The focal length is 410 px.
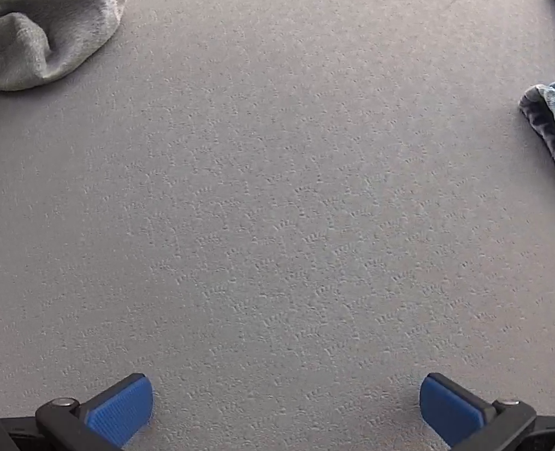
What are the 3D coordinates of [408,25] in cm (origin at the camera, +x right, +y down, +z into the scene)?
(8.3, -13.2, 23.2)

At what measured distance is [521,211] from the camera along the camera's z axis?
172 mm

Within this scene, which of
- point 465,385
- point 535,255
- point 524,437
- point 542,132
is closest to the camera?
point 524,437

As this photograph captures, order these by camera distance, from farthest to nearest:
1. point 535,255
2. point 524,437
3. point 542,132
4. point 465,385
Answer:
point 542,132
point 535,255
point 465,385
point 524,437

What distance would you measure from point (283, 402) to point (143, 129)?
14.5cm

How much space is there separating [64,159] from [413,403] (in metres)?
0.199

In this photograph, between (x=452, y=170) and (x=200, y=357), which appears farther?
(x=452, y=170)

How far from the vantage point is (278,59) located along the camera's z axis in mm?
215

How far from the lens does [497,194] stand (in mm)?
176

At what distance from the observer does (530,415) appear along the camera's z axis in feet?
0.246

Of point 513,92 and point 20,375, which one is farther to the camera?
point 513,92

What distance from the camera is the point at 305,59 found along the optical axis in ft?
0.704

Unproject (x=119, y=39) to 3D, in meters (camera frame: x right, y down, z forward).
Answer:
(-0.101, -0.123, 0.231)

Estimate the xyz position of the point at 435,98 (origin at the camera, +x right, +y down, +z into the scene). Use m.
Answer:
(0.084, -0.071, 0.202)

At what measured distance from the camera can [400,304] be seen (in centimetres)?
15.4

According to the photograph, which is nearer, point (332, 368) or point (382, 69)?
point (332, 368)

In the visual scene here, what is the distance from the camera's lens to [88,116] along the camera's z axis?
7.94 inches

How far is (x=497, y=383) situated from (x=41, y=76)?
0.284 meters

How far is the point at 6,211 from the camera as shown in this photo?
7.01 inches

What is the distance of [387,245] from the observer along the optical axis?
0.541 ft

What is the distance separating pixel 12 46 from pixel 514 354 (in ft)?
1.052

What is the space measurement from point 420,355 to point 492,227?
2.75 inches

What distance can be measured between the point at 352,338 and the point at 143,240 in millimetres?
95
